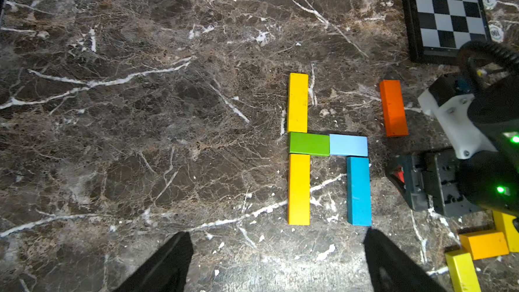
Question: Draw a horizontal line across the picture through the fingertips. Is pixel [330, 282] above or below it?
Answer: below

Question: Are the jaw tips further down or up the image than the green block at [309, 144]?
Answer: down

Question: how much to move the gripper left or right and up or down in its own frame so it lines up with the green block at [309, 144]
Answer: right by 51 mm, down by 66 mm

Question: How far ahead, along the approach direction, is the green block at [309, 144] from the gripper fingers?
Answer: about 189 mm

